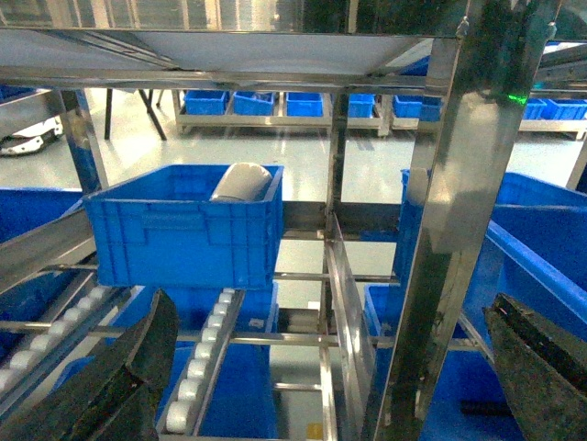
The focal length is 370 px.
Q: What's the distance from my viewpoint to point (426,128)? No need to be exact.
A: approx. 20 centimetres
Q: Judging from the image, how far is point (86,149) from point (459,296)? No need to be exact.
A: approx. 99 centimetres
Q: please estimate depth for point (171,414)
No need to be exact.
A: approx. 41 centimetres
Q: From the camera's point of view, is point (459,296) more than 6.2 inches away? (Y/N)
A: Y
